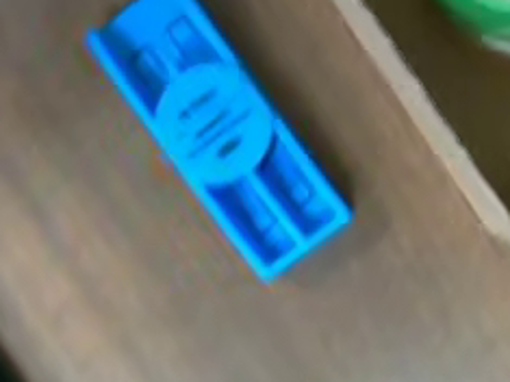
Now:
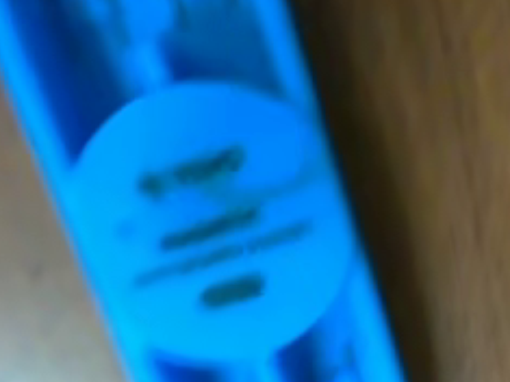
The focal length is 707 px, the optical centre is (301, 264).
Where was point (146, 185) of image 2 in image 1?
[182, 114]
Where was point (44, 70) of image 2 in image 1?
[136, 88]
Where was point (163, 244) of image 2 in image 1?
[196, 136]
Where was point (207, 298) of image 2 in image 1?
[219, 153]
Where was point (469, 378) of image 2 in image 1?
[368, 175]
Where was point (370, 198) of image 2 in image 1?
[288, 104]
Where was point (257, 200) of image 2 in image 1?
[226, 106]
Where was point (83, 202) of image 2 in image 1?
[162, 131]
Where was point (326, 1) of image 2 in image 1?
[241, 27]
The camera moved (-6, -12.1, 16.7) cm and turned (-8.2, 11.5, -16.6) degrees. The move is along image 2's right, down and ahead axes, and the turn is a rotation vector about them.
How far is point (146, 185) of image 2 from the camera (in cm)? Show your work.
Same point in image 1: (182, 114)
Lens distortion: small
Corrected for the turn = (182, 114) rotated by (8.2, -11.5, 16.6) degrees = (91, -58)
Shift in y = -58 - 185 = -243 px
Pixels from centre = -58 - 264 = -322 px
Depth = (focal length * move down - pixels from centre * move ahead) / shift = (707 * (-12.1) - (-322) * 16.7) / (-243) = (-8554.7 - (-5377.4)) / (-243) = -3177.3 / (-243) = 13.1 cm
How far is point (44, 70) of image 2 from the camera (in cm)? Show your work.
Same point in image 1: (136, 88)
Lens distortion: small
Corrected for the turn = (136, 88) rotated by (8.2, -11.5, 16.6) degrees = (47, -106)
Shift in y = -106 - 70 = -176 px
Pixels from centre = -106 - 264 = -370 px
Depth = (focal length * move down - pixels from centre * move ahead) / shift = (707 * (-12.1) - (-370) * 16.7) / (-176) = (-8554.7 - (-6179)) / (-176) = -2375.7 / (-176) = 13.5 cm
